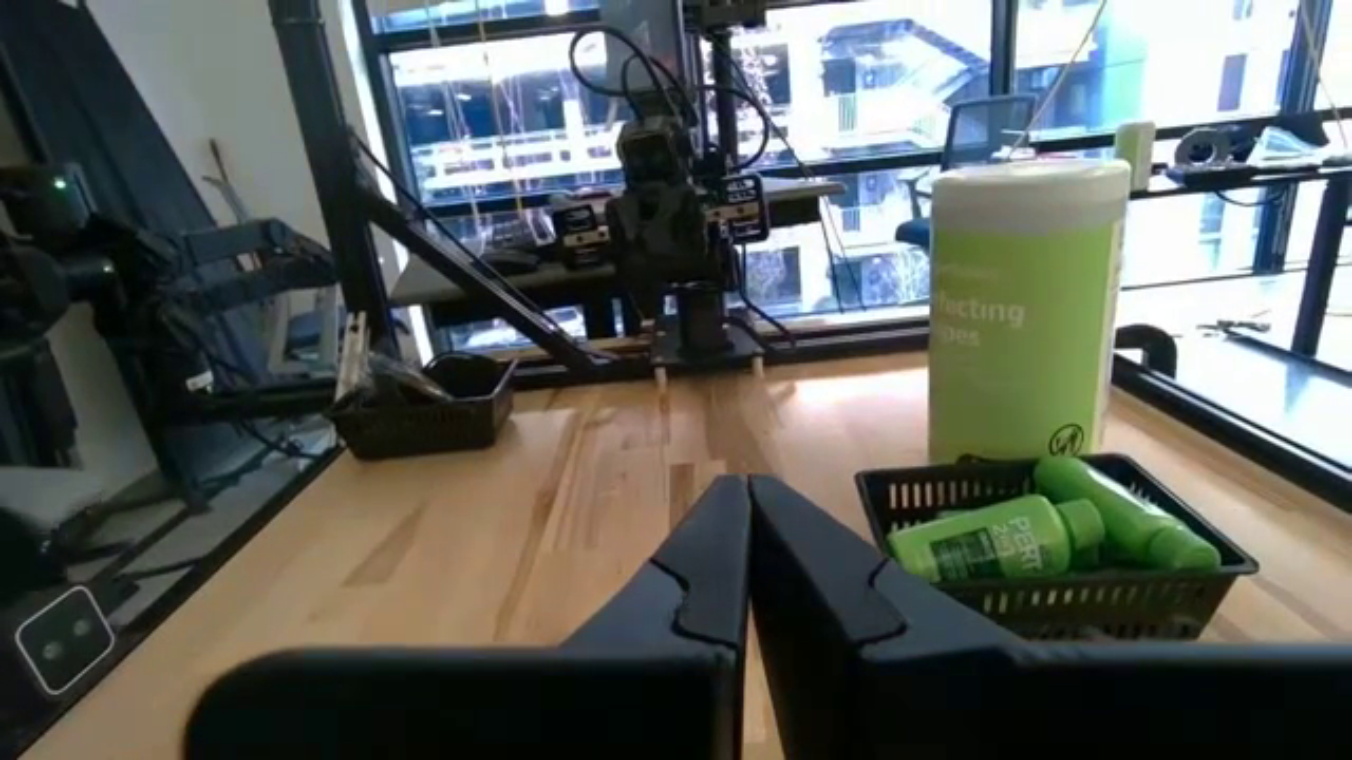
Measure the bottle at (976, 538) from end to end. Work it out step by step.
Real span ≈ 9.7 cm
Opposite edges: (890, 544), (1103, 531)
Span in the image = √((1103 - 890)² + (544 - 531)²) = 213 px
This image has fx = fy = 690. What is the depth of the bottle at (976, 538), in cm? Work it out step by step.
Depth = focal length × real span / span in the image = 690 × 9.7 / 213 = 31.4 cm
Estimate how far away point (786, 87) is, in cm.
348.8
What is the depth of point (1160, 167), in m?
2.370
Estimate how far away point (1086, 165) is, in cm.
36.9
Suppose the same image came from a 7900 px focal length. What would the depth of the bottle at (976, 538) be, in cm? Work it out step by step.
Depth = focal length × real span / span in the image = 7900 × 9.7 / 213 = 359.8 cm
